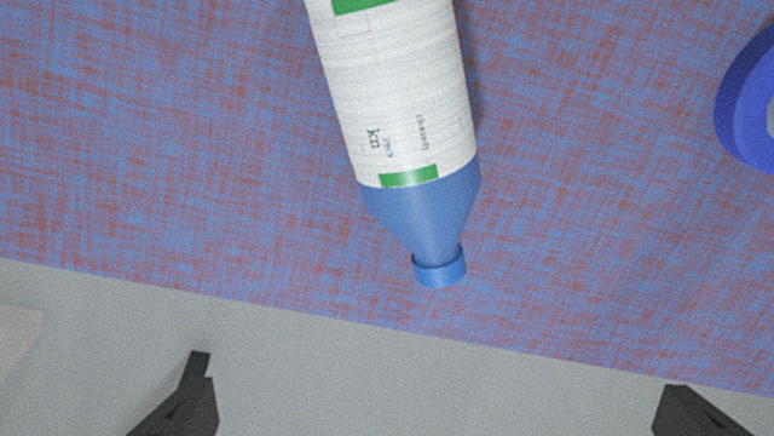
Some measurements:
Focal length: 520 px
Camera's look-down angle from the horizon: 63 deg
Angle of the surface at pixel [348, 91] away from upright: 45 deg
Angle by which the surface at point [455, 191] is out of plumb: 64 deg
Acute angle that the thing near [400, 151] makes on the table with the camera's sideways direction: 76 deg
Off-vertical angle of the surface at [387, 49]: 86 deg
